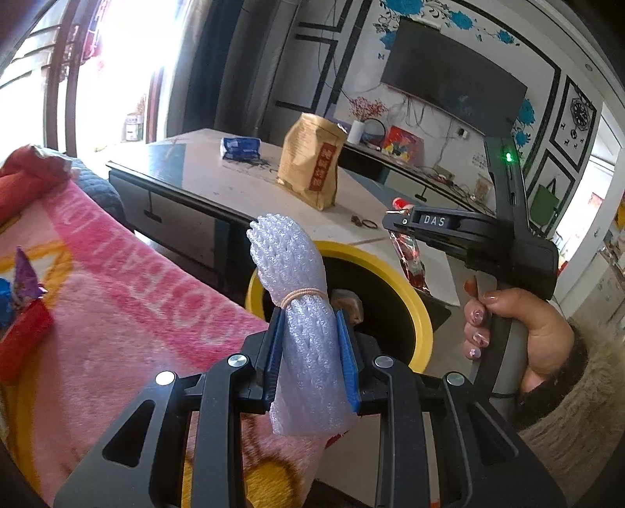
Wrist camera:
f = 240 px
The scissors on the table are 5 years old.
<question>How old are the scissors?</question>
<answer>5 years old</answer>
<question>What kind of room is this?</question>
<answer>A living room</answer>
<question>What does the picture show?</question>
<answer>A black gripper holds a banded bundle of white foam netting near a yellow-rimmed bin in a living room, while a hand grips a black handheld device.</answer>
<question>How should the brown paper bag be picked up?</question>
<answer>Grip it gently around the sides and keep it upright so that it doesn't crush or spill.</answer>
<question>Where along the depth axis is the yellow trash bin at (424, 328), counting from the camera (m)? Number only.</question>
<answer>0.322</answer>
